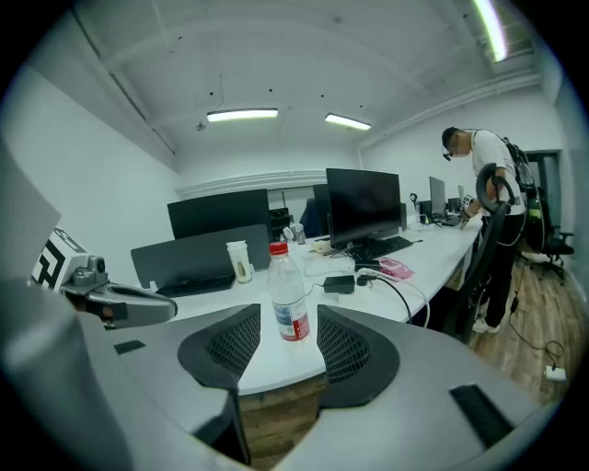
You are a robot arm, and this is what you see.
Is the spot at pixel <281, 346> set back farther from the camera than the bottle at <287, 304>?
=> yep
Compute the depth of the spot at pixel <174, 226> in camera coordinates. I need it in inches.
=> 26.9 inches
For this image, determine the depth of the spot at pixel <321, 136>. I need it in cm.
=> 323.2 centimetres
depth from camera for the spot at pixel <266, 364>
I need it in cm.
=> 21.9 centimetres
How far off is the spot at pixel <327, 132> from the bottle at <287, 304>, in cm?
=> 424.0 centimetres
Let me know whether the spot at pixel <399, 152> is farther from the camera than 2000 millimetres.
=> yep
